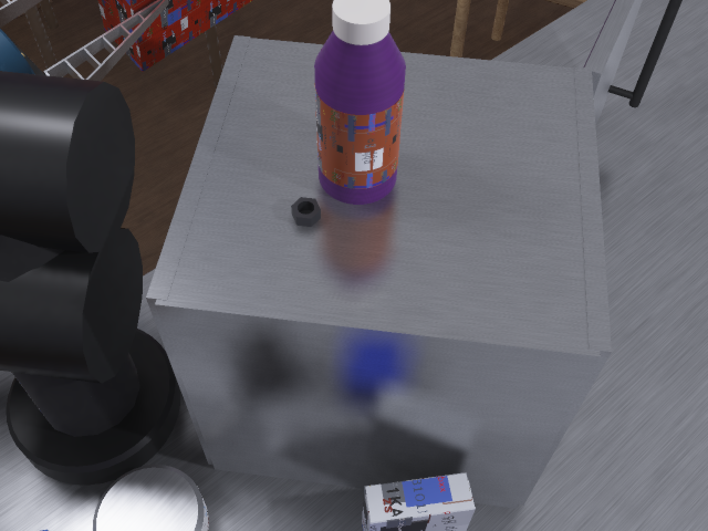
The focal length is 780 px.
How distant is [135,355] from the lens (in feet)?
2.23

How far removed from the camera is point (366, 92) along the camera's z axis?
1.375 ft

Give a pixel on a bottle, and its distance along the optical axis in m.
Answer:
(358, 103), 0.424 m

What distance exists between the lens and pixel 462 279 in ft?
1.51

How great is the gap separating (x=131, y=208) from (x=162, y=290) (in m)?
1.41

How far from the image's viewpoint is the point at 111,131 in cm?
49.4

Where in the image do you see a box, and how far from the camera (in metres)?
(419, 505), 0.557 metres

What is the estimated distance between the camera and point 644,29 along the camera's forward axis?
100.3 cm

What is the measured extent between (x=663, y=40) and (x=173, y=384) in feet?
1.86

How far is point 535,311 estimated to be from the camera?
17.68 inches

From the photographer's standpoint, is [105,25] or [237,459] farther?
[105,25]

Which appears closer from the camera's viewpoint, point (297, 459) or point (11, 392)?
point (297, 459)

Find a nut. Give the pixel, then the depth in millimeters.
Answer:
(305, 206), 487 millimeters

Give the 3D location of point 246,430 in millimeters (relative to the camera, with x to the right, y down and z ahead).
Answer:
(-80, 123, 583)

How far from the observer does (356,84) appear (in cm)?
41.7

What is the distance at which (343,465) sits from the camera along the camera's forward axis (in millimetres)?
614

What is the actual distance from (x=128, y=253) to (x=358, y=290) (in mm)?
189

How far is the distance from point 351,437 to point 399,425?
1.81 inches

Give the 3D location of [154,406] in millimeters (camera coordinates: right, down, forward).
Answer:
(-167, 118, 654)

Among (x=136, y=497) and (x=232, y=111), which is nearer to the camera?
(x=232, y=111)
